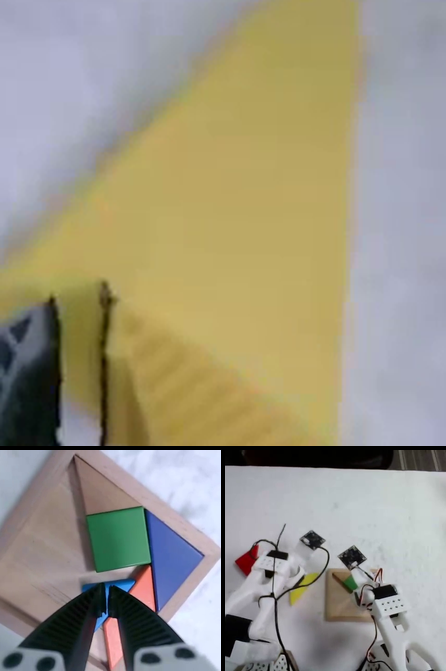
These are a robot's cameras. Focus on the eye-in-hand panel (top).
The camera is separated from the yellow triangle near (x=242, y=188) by 11.6 cm.
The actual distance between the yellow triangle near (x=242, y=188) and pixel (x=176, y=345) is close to 2.1 cm.
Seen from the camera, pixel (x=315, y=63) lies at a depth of 11.3 cm.
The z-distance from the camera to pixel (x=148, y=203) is 11.7 cm.
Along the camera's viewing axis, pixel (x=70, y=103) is 11.5 cm out.
